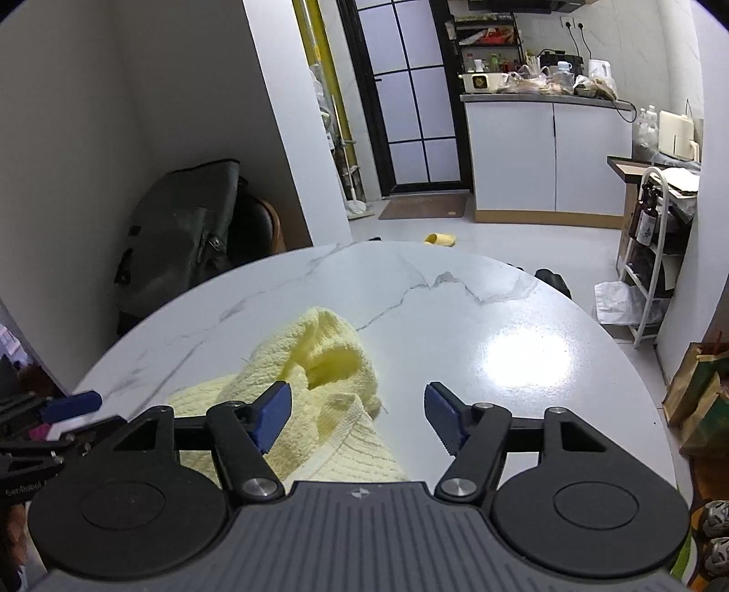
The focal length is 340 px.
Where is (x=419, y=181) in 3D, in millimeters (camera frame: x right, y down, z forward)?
(446, -968, 2418)

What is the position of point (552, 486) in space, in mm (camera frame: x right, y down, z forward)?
(37, 34, 51)

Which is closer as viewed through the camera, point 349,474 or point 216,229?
point 349,474

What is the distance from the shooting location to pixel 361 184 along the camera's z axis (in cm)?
248.9

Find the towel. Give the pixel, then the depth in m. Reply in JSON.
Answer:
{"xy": [315, 364], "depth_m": 0.225}

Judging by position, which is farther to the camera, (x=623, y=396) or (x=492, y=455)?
(x=623, y=396)

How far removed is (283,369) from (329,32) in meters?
2.523

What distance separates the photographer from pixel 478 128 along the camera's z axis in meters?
1.559

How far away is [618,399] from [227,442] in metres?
0.234

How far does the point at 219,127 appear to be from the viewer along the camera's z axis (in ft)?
2.332

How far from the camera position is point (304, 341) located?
225 mm

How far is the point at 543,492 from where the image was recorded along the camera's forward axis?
5.0 centimetres

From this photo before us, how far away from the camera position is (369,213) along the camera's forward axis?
92.91 inches

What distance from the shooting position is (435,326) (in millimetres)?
277

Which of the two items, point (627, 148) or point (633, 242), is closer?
point (633, 242)

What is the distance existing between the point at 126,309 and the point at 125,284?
6.4cm

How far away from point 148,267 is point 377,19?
221.5 centimetres

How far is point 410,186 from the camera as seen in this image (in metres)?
2.465
